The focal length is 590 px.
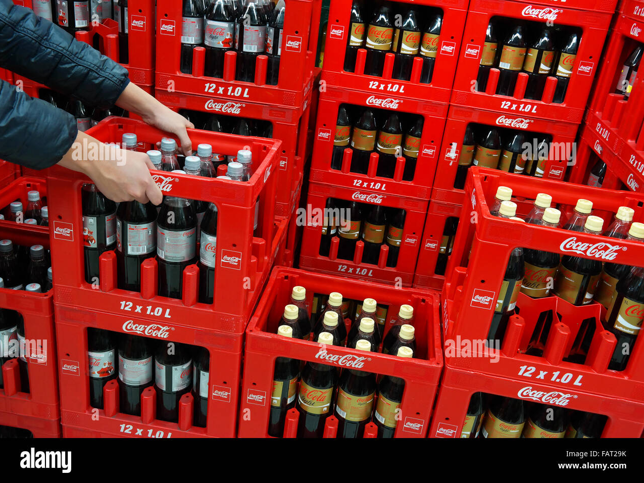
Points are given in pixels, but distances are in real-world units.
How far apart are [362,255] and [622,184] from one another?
1.45m

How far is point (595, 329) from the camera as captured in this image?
1.95 m

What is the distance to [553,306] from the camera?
1.92 metres

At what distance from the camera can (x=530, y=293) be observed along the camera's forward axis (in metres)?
2.01

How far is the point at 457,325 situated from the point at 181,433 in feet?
3.46

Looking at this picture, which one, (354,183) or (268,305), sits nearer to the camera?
(268,305)

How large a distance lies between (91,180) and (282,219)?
111cm

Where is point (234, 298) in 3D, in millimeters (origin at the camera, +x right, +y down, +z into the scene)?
(-283, 183, 1904)

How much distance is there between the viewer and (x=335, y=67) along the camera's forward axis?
2.99 metres

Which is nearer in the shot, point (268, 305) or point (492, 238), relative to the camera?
point (492, 238)

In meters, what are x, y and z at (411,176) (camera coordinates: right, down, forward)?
(0.49, -0.36, 3.26)

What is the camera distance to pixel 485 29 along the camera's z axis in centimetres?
279

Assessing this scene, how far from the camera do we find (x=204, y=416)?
218 centimetres

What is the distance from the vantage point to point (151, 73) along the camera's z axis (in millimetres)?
2636

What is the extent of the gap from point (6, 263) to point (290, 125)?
130cm

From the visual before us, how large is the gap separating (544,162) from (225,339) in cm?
202

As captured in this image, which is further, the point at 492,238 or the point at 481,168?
the point at 481,168

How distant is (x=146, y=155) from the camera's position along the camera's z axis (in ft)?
5.70

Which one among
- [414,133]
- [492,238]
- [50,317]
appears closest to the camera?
[492,238]

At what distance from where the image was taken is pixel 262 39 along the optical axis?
257 cm

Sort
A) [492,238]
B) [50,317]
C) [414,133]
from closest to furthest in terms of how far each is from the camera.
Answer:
1. [492,238]
2. [50,317]
3. [414,133]

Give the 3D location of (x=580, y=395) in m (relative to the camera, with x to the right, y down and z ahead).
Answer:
(0.82, 0.49, 1.89)
